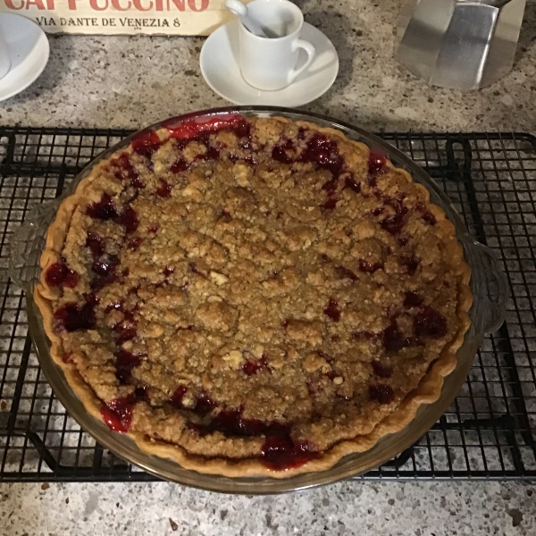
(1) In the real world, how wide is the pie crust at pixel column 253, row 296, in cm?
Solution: about 26.4 centimetres
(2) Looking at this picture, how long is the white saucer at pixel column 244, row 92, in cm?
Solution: about 10.1 centimetres
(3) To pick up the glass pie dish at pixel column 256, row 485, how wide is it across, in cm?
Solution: about 27.9 centimetres
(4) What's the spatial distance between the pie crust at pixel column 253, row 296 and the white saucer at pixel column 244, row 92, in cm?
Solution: about 18.7 centimetres
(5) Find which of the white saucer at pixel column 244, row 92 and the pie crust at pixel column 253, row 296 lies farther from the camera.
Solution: the white saucer
